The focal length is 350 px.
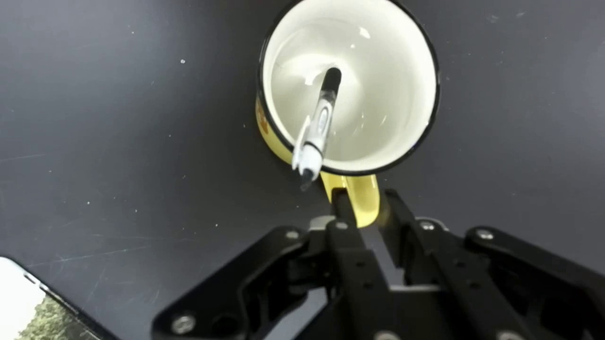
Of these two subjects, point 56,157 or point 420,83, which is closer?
point 420,83

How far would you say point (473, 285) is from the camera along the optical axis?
89mm

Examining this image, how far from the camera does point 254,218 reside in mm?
246

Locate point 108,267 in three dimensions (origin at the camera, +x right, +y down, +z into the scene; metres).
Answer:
(-0.127, 0.062, 0.225)

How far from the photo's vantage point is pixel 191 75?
0.239m

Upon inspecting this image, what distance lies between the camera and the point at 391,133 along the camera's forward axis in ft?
0.567

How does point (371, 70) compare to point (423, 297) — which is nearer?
point (423, 297)

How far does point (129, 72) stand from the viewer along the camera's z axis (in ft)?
0.756

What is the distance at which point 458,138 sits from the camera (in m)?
0.282

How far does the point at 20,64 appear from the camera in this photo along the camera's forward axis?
21.7 centimetres

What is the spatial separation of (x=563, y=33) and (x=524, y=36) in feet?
0.135

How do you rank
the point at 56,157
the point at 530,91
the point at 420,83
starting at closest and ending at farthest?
the point at 420,83 → the point at 56,157 → the point at 530,91

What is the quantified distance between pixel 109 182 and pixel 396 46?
0.636ft

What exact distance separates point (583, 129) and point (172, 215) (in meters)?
0.352

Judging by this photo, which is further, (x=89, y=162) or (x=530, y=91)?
(x=530, y=91)

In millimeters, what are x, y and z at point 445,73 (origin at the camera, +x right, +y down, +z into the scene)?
(114, -79, 281)

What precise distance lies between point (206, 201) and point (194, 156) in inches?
1.28

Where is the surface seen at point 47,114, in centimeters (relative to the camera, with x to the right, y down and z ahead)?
(-16.3, -3.6, 22.0)

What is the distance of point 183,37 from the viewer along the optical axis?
0.781ft

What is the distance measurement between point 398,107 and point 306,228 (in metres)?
0.118

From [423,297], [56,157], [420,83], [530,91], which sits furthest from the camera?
[530,91]

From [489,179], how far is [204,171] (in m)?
0.228

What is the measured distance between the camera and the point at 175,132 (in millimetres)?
236
